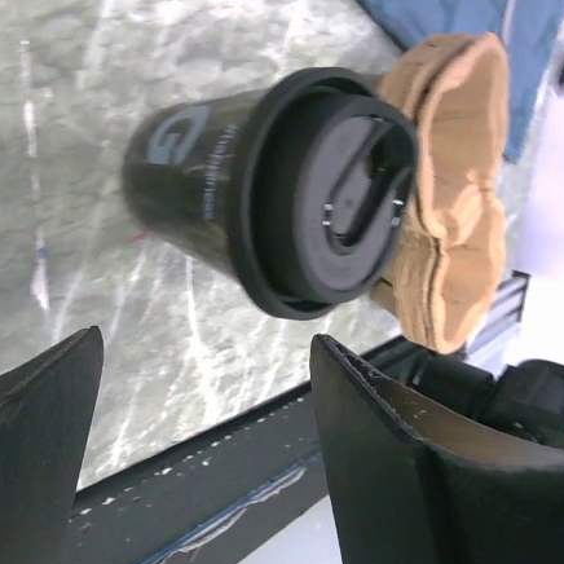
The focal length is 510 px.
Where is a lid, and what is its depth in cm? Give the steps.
Pixel: (334, 185)
Edges: (306, 298), (355, 94)
Size in pixels = √((355 - 306)² + (298 - 94)²) = 210 px
Real size ≈ 6.7 cm
Distance from the camera = focal length × real size / size in pixels = 510 × 6.7 / 210 = 16.3 cm
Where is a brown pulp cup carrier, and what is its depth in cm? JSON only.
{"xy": [446, 84], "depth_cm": 26.3}
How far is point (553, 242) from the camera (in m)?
0.64
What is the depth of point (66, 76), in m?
0.20
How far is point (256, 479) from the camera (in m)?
0.37
